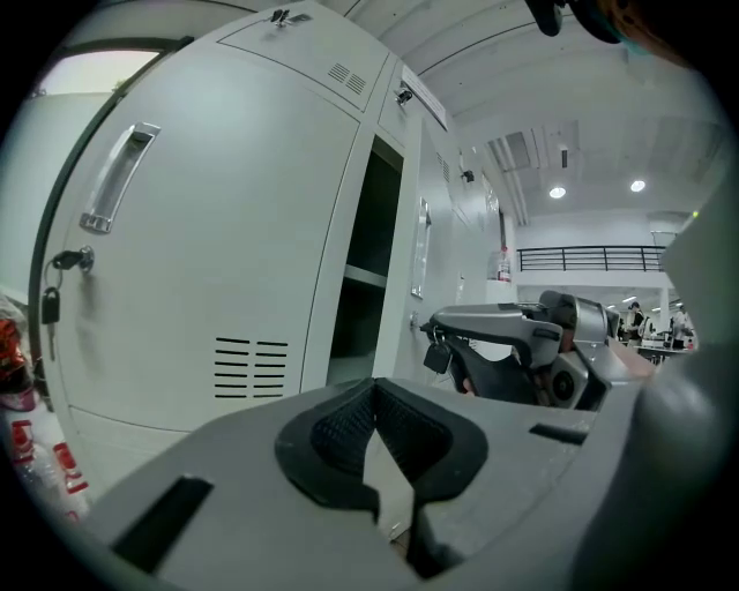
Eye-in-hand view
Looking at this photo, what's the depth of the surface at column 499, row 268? 74.9 cm.
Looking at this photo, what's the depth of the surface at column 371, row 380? 10.3 cm.
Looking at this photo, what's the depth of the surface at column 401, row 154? 25.4 cm.
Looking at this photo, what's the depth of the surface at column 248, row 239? 12.9 cm.
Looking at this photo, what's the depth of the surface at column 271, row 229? 14.1 cm.
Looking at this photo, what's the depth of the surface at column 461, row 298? 41.2 cm.
